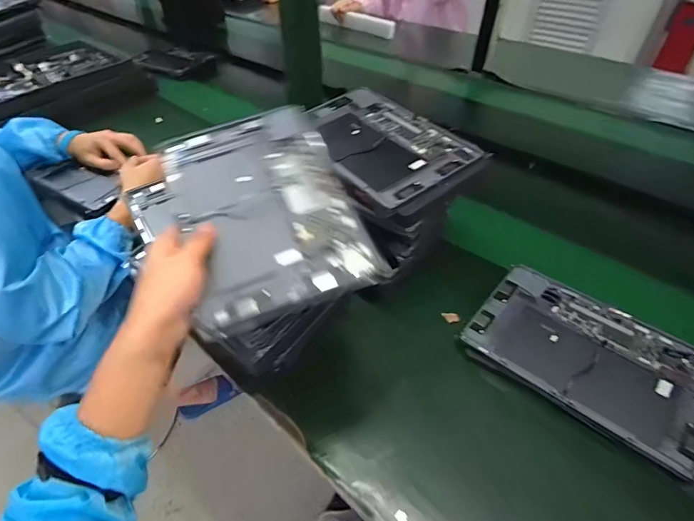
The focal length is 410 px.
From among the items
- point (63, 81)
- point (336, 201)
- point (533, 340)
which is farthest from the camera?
point (63, 81)

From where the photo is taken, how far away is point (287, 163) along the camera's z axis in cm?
45.1

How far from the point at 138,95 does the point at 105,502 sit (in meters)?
1.041

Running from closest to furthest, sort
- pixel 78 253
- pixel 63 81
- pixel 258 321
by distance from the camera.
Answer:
pixel 258 321 → pixel 78 253 → pixel 63 81

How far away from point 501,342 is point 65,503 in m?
0.467

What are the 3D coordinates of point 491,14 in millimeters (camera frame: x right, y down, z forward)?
(350, -605, 1044)

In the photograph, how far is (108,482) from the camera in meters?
0.293

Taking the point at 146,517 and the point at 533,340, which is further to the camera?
the point at 146,517

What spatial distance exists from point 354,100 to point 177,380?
966mm

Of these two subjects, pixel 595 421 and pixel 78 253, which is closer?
pixel 595 421

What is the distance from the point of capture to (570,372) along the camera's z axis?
1.659 feet

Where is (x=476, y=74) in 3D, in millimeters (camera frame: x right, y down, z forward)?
(359, -522, 1186)

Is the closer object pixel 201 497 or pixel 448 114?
pixel 201 497

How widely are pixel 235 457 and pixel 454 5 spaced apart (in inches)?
69.09

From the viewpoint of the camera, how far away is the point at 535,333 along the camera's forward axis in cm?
53.7

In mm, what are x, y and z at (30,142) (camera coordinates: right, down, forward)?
(-632, -235, 776)

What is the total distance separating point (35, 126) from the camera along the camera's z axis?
0.797m

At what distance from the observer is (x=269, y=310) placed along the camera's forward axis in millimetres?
358

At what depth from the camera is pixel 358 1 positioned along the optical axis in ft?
5.354

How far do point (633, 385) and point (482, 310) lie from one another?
0.175 m

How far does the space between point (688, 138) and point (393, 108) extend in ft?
2.256

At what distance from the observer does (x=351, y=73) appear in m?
1.387

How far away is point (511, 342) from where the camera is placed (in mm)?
527
